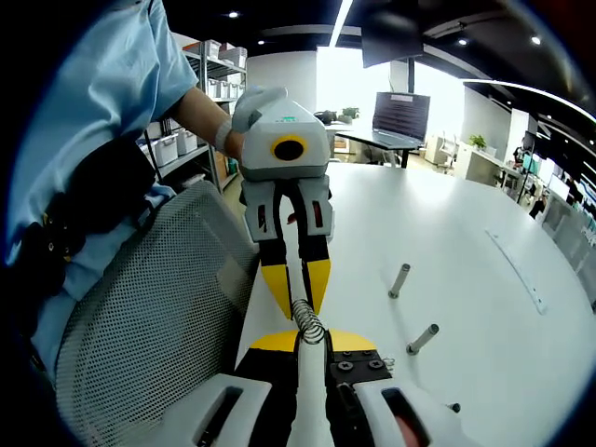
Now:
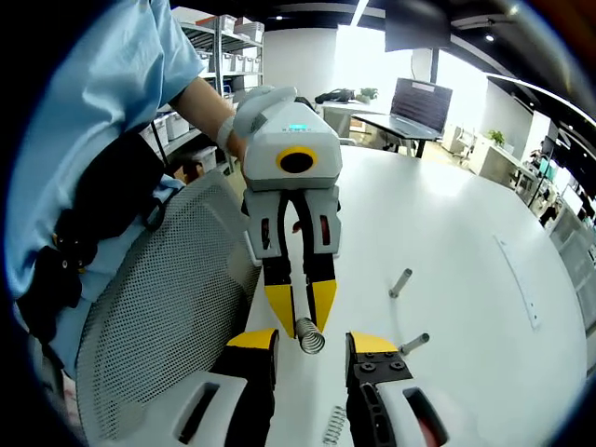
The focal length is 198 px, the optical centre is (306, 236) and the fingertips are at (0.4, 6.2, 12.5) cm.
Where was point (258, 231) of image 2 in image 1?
[255, 217]
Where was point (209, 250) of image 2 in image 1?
[202, 260]
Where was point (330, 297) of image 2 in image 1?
[324, 276]
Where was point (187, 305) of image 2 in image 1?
[179, 315]
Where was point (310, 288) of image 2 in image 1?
[305, 270]
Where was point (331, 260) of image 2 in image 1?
[324, 242]
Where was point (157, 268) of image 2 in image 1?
[148, 274]
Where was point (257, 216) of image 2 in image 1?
[254, 203]
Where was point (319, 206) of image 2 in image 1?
[312, 193]
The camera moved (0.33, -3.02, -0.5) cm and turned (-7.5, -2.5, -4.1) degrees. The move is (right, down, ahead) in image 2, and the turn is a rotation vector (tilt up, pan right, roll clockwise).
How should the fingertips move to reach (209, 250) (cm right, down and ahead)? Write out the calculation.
In image 1: (202, 260)
Lens distortion: small
Without the rotation = (202, 260) rotated by (7.5, 2.5, 4.1) degrees = (213, 227)
Disparity in y = 227 − 250 = -23 px
Pixels from centre = 227 − 236 = -9 px
Depth = (focal length × move down − pixels from centre × move ahead) / disparity = (198 × (-3.02) − (-9) × (-0.5)) / (-23) = (-597.96 − 4.5) / (-23) = -602.46 / (-23) = 26.2 cm
Right of the camera ≈ -14.1 cm
Down from the camera ≈ 2.2 cm
Offset = (right, down, depth) − fingertips = (-14.1, 2.2, 26.2) − (0.4, 6.2, 12.5) = (-14.5, -4.0, 13.7) cm
Is that point where the fingertips would close? no
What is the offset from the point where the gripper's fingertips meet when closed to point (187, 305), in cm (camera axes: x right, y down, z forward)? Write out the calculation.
In image 1: (179, 315)
Lens distortion: significant, but it mostly cancels in the depth
Without the rotation = (179, 315) rotated by (7.5, 2.5, 4.1) degrees = (191, 276)
Disparity in y = 276 − 305 = -29 px
Pixels from centre = 276 − 236 = 40 px
Depth = (focal length × move down − pixels from centre × move ahead) / disparity = (198 × (-3.02) − 40 × (-0.5)) / (-29) = (-597.96 − (-20)) / (-29) = -577.96 / (-29) = 19.9 cm
Right of the camera ≈ -14.6 cm
Down from the camera ≈ 8.5 cm
Offset = (right, down, depth) − fingertips = (-14.6, 8.5, 19.9) − (0.4, 6.2, 12.5) = (-15.0, 2.3, 7.4) cm
Is that point where the fingertips would close? no
